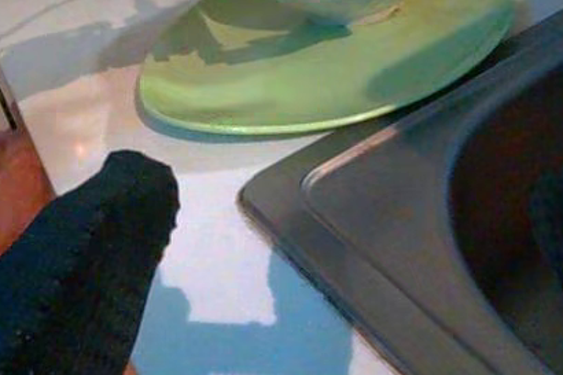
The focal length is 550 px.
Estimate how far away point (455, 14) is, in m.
0.342
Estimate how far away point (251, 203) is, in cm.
24.2
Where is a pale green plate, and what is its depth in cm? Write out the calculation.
Location: (242, 66)
Opposite edges: (146, 60), (492, 48)
Span in the image = √((492 - 146)² + (60 - 48)²) = 346 px
Actual span ≈ 21.1 cm
Distance from the camera = focal length × actual span / span in the image = 550 × 21.1 / 346 = 33.5 cm
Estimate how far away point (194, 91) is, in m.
0.324
